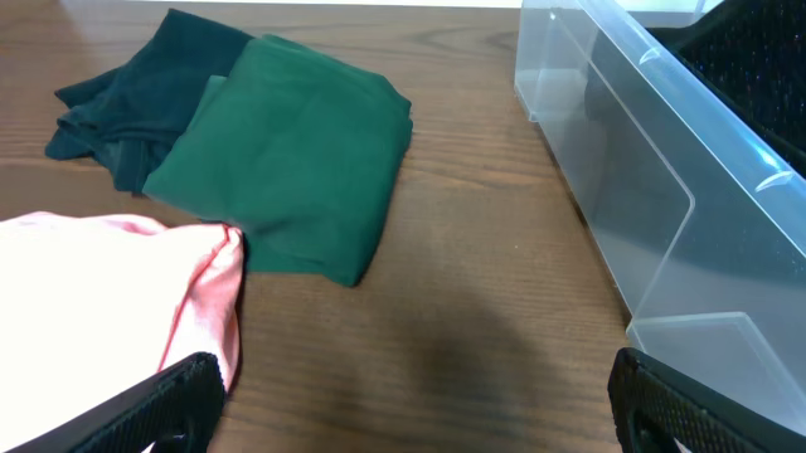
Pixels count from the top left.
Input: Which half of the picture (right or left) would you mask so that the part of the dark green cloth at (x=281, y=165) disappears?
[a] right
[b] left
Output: [b] left
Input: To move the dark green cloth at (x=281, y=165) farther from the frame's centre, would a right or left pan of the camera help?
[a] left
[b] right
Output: [b] right
